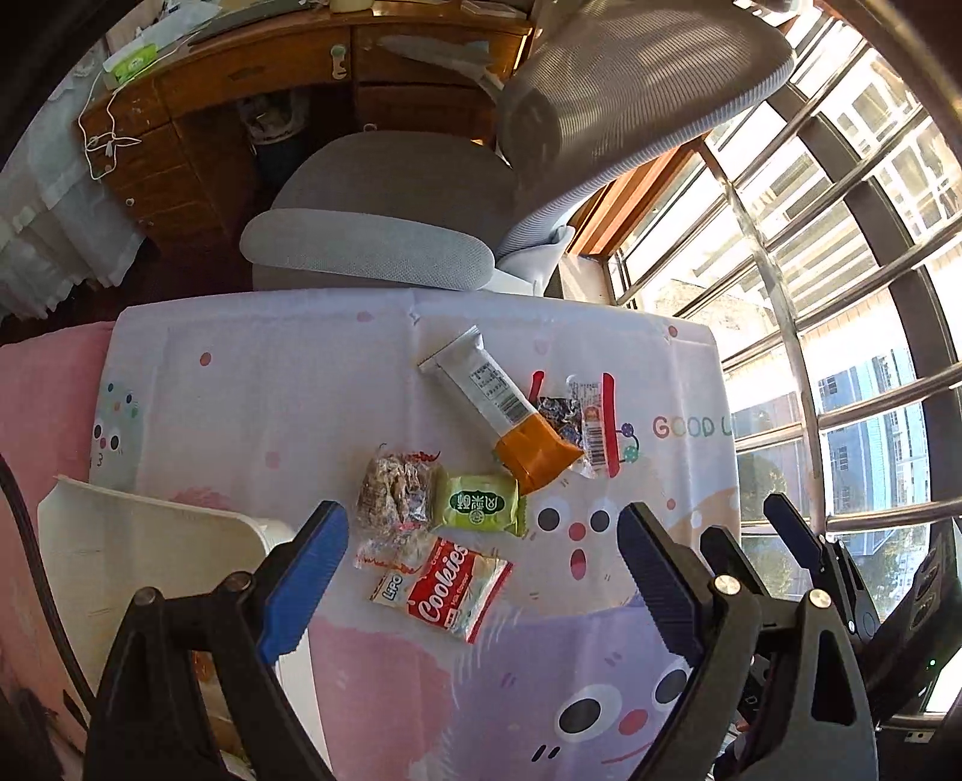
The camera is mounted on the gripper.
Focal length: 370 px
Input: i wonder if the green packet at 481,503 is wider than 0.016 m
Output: yes
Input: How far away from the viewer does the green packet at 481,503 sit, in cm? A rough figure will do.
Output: It's 25 cm away.
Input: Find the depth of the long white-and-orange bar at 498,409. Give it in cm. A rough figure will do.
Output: Approximately 25 cm.
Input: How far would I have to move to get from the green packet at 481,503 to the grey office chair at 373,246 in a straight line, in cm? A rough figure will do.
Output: I'd say 22 cm.
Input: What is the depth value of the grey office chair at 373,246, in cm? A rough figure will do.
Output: Depth: 28 cm.
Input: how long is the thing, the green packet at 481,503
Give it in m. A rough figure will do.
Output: Looks like 0.06 m.
